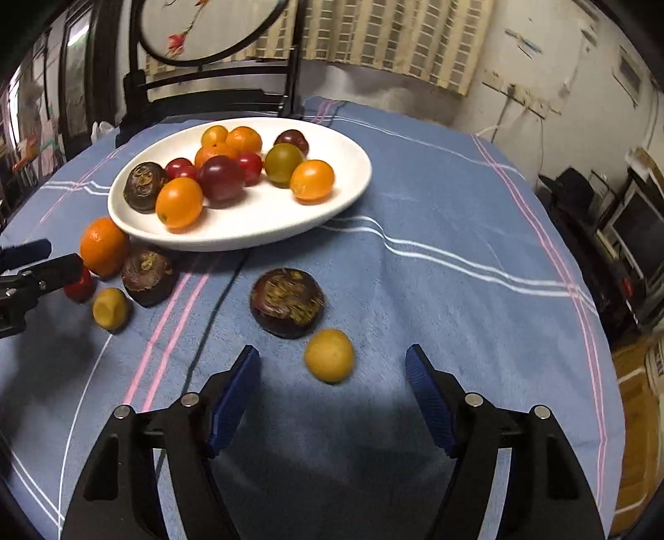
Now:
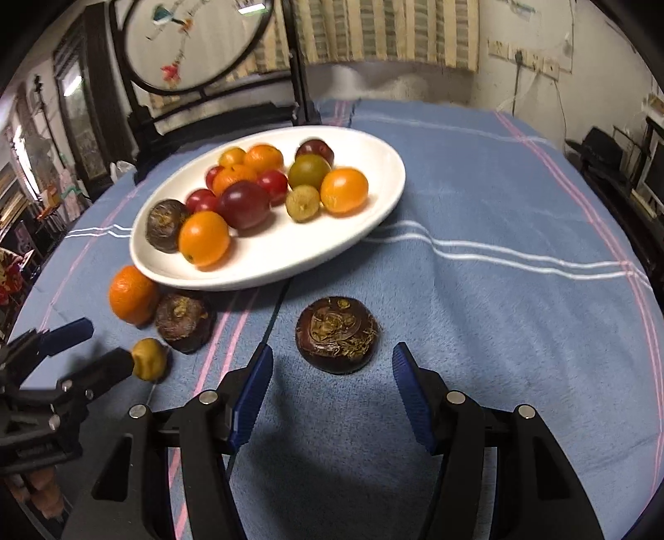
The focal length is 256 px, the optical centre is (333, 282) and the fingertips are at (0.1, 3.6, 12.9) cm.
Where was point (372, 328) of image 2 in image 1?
[319, 299]
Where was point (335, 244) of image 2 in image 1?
[296, 224]
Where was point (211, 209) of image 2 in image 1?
[191, 177]
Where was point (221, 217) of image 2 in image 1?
[198, 185]
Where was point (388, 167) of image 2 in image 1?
[356, 166]
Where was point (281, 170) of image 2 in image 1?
[259, 153]
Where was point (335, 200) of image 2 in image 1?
[303, 188]
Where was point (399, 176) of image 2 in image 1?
[364, 176]
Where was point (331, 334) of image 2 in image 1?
[282, 298]
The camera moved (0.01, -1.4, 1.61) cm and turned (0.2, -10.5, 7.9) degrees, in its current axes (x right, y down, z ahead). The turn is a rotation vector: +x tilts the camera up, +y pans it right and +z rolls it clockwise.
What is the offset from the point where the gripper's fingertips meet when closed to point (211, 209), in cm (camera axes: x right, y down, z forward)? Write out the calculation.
In image 1: (191, 177)
Lens distortion: too large to triangulate
Estimated depth ≈ 18.0 cm
Right of the camera ≈ -9.6 cm
Down from the camera ≈ -5.8 cm
From the fingertips = (right, down, depth) − fingertips = (-9.6, -5.8, 18.0) − (0.1, 3.6, 12.9) = (-9.7, -9.4, 5.1) cm
Between the fingers? no
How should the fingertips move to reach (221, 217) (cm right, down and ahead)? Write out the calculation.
In image 1: (198, 185)
Lens distortion: too large to triangulate
Estimated depth ≈ 16.4 cm
Right of the camera ≈ -7.9 cm
Down from the camera ≈ -4.6 cm
From the fingertips = (right, down, depth) − fingertips = (-7.9, -4.6, 16.4) − (0.1, 3.6, 12.9) = (-8.0, -8.2, 3.5) cm
Between the fingers? no
